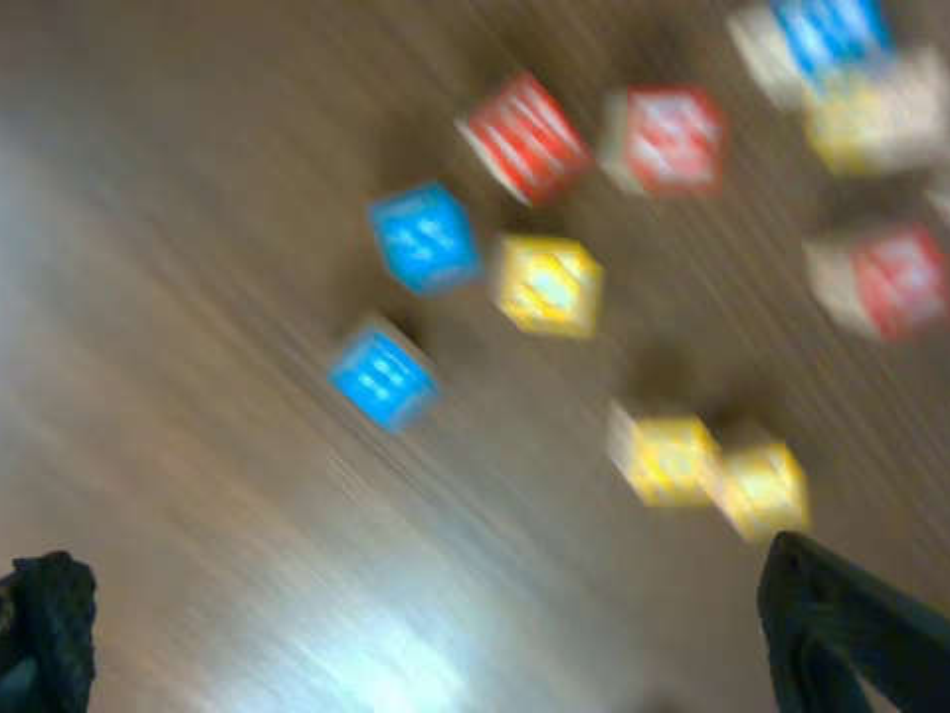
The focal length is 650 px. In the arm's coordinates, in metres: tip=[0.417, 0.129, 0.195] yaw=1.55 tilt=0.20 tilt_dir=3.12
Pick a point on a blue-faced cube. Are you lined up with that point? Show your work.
Blue-faced cube: at (420, 224)
Going straight down, the gripper lands at: (406, 319)
Error right in the picture ≈ 0.005 m
Error up in the picture ≈ 0.044 m
Picture right, in the arm's axes = (cos(yaw), sin(yaw)) = (cos(1.55), sin(1.55)) = (0.021, 1.000)
Picture up, in the arm's axes = (-sin(yaw), cos(yaw)) = (-1.000, 0.021)
Move = error right · picture right + error up · picture up = 0.005 · (0.021, 1.000) + 0.044 · (-1.000, 0.021) = (-0.044, 0.006) m
New position = tip + move = (0.417, 0.129) + (-0.044, 0.006) = (0.373, 0.135) m
Distance to move = √((-0.044)² + 0.006²) = 0.044 m
Lined up (within 0.02 m)? 0.044 ≥ 0.02, so no
